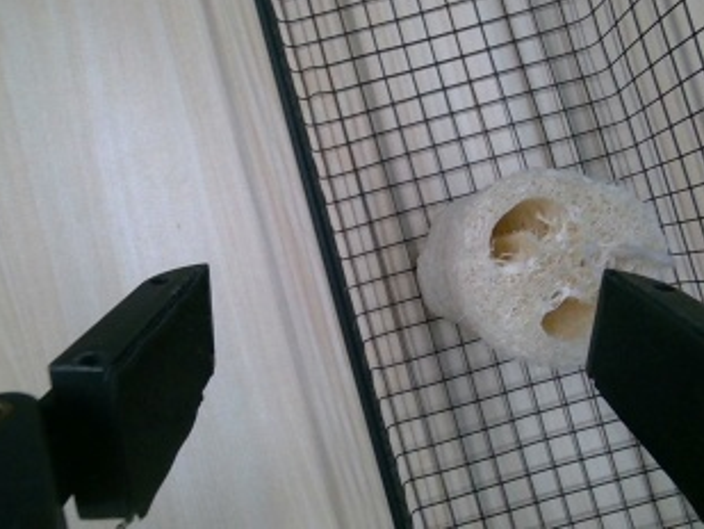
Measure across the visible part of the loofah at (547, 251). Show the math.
Actual size ≈ 5.8 cm
Edges: (495, 345), (589, 178)
Size in the image = √((589 - 495)² + (345 - 178)²) = 192 px
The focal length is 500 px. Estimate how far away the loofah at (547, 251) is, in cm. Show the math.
Distance from the camera = focal length · actual size / size in the image = 500 · 5.8 / 192 = 15.1 cm
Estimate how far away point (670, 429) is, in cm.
7.5
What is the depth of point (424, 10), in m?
0.238
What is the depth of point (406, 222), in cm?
23.3
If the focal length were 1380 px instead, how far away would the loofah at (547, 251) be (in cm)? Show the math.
Distance from the camera = focal length · actual size / size in the image = 1380 · 5.8 / 192 = 41.7 cm
